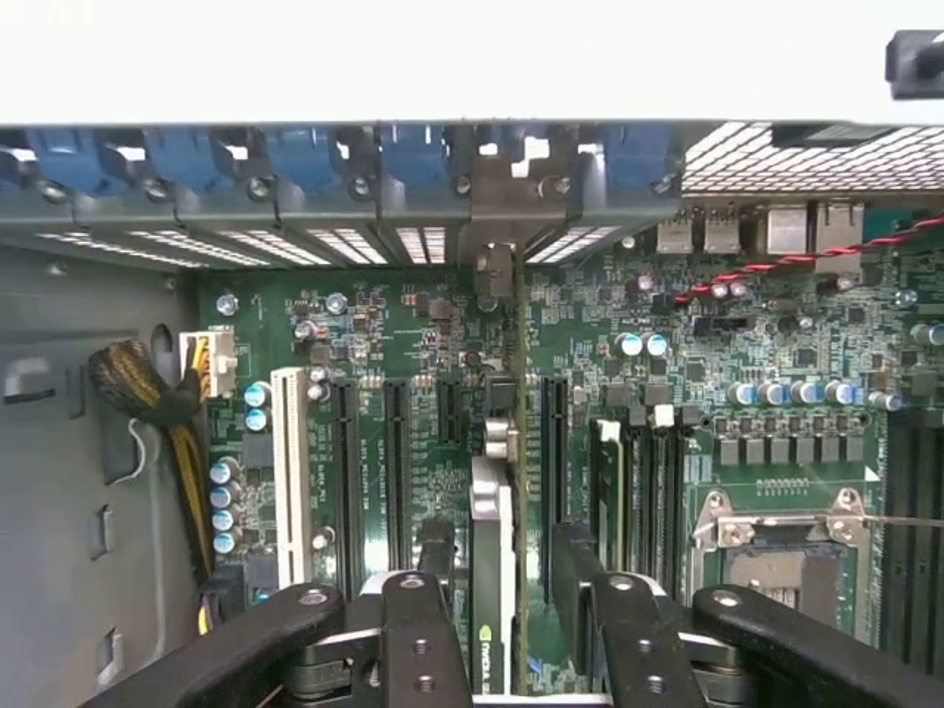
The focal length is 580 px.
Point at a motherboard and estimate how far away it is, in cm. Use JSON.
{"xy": [705, 404], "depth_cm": 23.3}
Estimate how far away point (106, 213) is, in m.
0.115
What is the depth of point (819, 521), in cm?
23.1
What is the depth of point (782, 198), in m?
0.193
